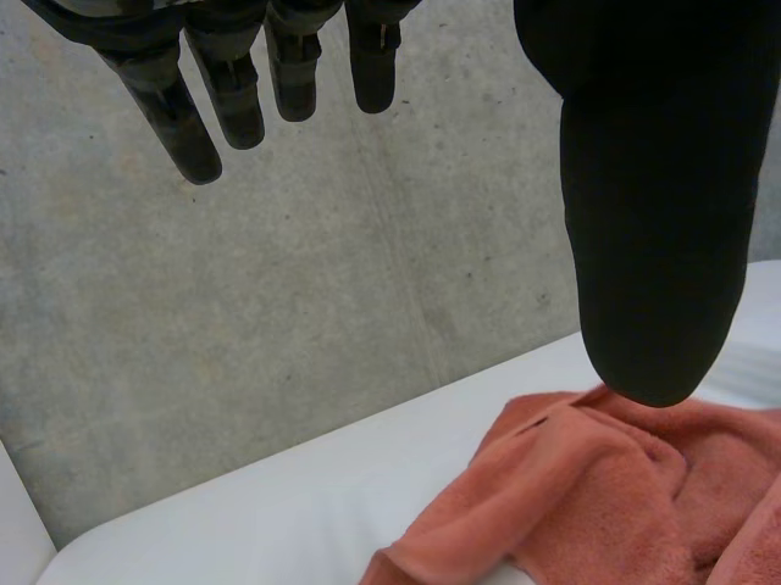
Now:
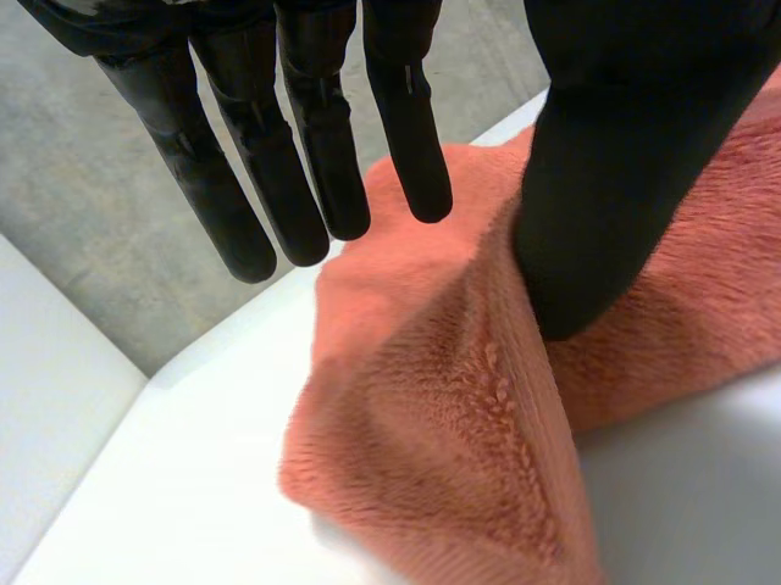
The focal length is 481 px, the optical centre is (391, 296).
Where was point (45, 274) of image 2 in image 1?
[2, 438]
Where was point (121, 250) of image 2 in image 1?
[79, 431]
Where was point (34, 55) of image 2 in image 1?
[74, 277]
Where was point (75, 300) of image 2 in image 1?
[18, 464]
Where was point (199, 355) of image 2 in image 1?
[114, 548]
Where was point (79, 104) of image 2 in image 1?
[93, 316]
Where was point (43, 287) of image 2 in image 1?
out of view
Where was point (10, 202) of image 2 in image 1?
[0, 375]
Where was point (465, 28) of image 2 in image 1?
[404, 328]
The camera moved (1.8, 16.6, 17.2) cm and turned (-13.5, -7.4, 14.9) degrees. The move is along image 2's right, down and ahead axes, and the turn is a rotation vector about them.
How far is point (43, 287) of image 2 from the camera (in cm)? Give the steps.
Same point in image 1: out of view, so can't triangulate
Depth ~ 50.8 cm
